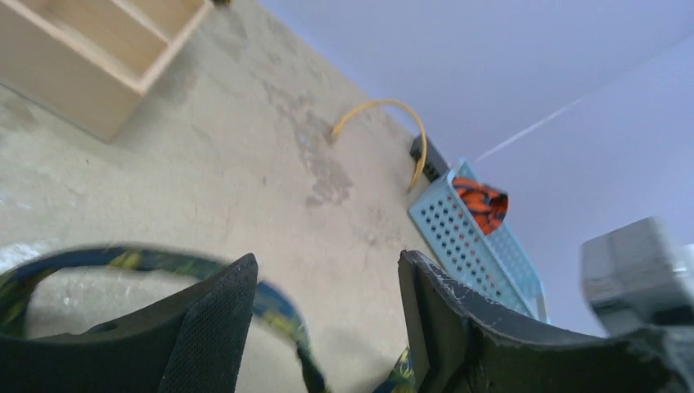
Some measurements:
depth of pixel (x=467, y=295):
97 mm.
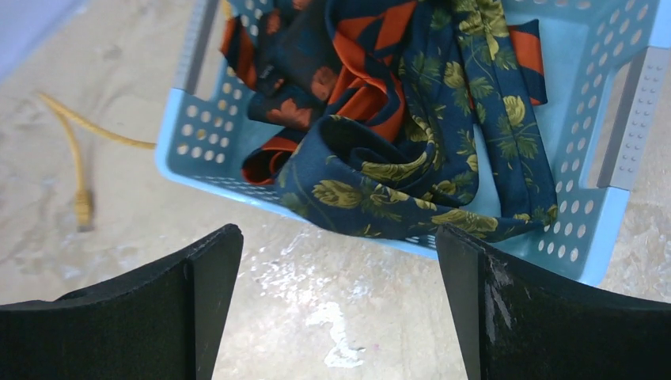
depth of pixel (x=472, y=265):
110 mm.
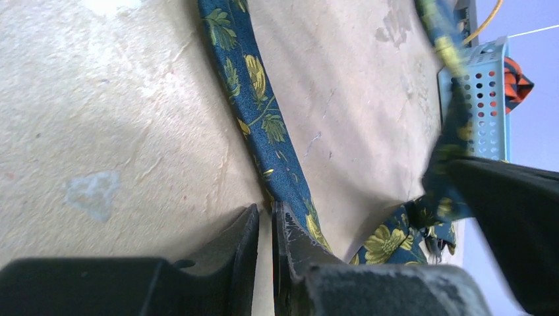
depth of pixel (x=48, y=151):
86 mm.
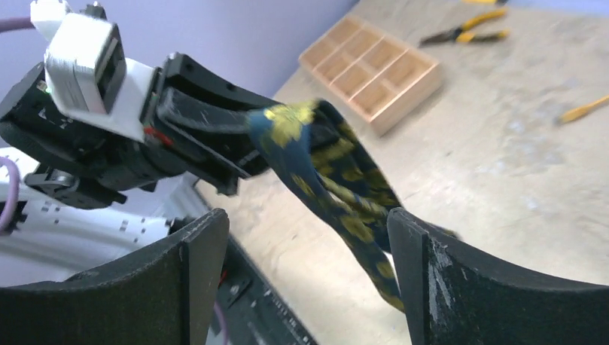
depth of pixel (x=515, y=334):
58 mm.
